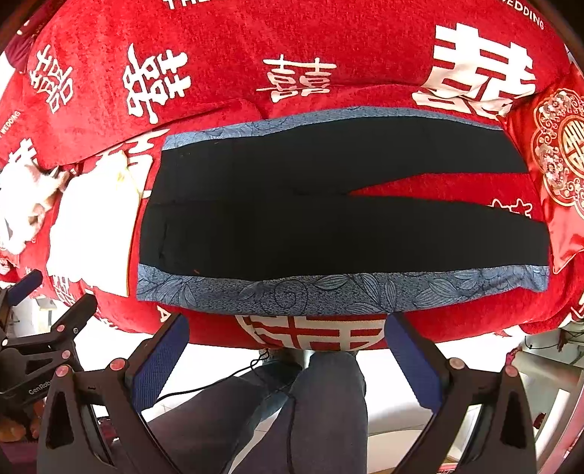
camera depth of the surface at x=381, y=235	321mm
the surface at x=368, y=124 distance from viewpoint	385mm
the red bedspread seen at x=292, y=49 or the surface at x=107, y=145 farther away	The surface at x=107, y=145
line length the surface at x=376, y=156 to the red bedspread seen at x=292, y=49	276mm
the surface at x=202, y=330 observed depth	377mm
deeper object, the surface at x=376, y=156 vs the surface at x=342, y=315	The surface at x=376, y=156
